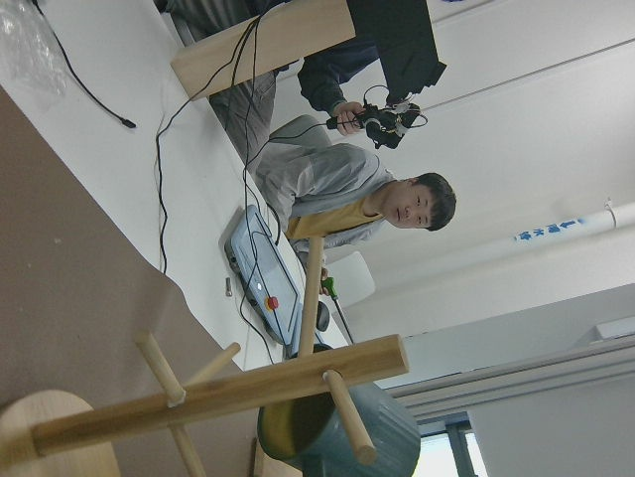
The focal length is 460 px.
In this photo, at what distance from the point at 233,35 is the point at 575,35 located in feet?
6.50

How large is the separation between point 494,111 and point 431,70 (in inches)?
65.41

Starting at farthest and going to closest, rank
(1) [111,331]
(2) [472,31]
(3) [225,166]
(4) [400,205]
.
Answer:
1. (2) [472,31]
2. (4) [400,205]
3. (3) [225,166]
4. (1) [111,331]

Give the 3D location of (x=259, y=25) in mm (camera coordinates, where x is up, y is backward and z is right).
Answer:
(458, -978, -124)

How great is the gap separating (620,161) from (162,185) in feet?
8.71

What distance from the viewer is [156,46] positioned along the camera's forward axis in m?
0.98

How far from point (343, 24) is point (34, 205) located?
757mm

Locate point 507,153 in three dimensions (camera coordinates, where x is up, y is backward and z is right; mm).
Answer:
(496, -2607, 1070)

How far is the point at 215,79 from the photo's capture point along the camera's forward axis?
1041mm

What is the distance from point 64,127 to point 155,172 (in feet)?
0.67

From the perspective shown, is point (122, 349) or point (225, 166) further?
point (225, 166)

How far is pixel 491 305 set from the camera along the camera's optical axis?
270.5 centimetres

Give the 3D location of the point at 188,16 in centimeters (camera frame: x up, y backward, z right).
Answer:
(60.7, -124.5, -35.1)

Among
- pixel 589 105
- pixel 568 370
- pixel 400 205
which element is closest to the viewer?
pixel 568 370

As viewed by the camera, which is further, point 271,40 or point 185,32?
point 185,32

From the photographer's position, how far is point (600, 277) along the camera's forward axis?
2.52m

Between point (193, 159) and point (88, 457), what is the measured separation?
2.361 ft

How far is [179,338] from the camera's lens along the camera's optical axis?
575 mm

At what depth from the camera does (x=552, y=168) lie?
264.1 cm

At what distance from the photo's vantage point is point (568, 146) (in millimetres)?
2558

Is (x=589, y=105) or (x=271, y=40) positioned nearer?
(x=271, y=40)

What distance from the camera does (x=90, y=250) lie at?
0.47 meters

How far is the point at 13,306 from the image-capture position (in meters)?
0.37
